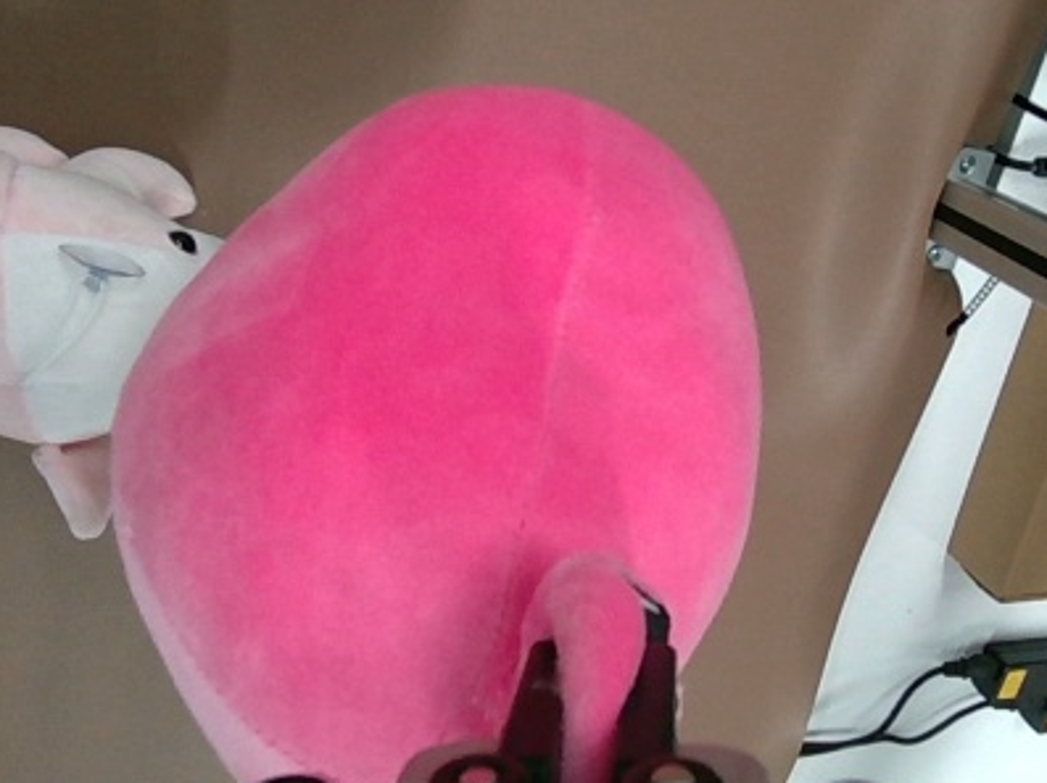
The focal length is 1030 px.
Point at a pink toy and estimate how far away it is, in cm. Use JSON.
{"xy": [444, 404], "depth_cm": 18.3}
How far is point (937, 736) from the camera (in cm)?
95.4
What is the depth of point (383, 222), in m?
0.200
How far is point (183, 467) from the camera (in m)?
0.181
